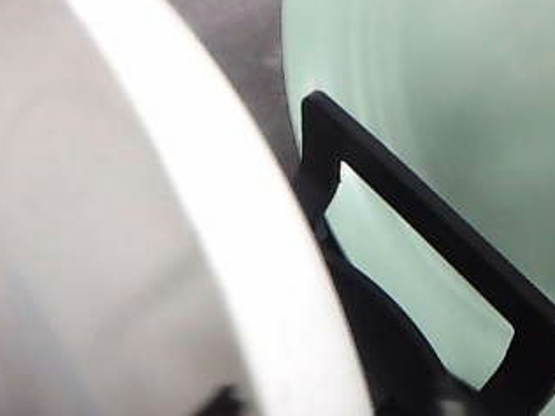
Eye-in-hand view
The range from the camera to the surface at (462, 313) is 24.2 centimetres.
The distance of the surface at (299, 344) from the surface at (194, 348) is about 6.3 centimetres.
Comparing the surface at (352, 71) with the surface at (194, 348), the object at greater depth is the surface at (352, 71).
